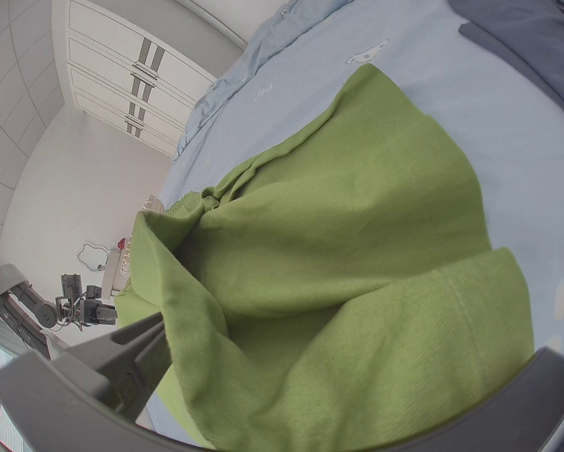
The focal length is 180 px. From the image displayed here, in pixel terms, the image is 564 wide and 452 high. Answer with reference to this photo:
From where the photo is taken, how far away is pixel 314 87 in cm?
17.7

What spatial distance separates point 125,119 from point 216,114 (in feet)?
6.23

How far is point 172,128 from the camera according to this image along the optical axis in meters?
1.59

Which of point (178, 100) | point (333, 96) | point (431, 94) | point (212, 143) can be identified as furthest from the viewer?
point (178, 100)

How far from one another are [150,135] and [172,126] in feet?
1.56

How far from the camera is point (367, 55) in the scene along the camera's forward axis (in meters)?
0.13

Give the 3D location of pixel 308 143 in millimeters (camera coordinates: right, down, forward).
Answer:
(19, -59, 124)

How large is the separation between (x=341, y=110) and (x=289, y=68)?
0.817 ft

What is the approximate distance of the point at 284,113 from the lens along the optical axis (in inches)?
8.02

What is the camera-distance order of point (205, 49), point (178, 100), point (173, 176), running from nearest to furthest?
point (173, 176), point (205, 49), point (178, 100)

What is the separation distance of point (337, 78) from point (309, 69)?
88 millimetres

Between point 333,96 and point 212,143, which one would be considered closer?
point 333,96

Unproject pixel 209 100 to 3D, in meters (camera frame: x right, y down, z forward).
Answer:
(-0.320, -0.542, 0.668)

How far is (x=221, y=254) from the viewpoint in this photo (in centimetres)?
12.5

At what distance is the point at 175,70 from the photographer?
3.066 ft

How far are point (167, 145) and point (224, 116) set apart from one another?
6.556 ft

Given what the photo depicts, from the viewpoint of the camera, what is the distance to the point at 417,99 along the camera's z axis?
0.09m

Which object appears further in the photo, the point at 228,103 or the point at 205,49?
the point at 205,49

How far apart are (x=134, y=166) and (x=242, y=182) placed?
2.96 m

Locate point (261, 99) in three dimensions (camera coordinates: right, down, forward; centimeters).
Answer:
(-3.7, -22.7, 28.9)

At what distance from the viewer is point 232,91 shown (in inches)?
20.91

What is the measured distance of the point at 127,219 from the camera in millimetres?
2565

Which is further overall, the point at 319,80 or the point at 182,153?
the point at 182,153
